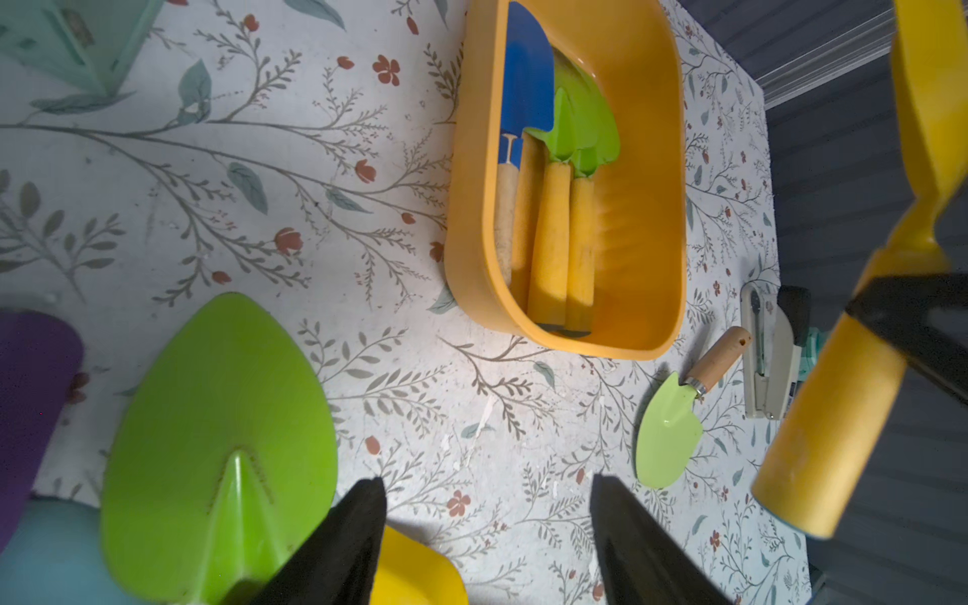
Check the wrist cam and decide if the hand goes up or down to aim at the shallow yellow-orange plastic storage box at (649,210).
up
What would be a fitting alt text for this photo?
Colourful toy-like tools and an orange bin on a white floral tablecloth, seen from a gripper's camera.
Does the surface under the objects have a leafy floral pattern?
Yes, it does
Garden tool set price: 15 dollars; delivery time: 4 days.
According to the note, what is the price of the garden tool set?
15 dollars
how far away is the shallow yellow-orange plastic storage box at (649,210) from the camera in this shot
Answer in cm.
25.5
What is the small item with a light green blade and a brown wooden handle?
A small toy trowel or spade
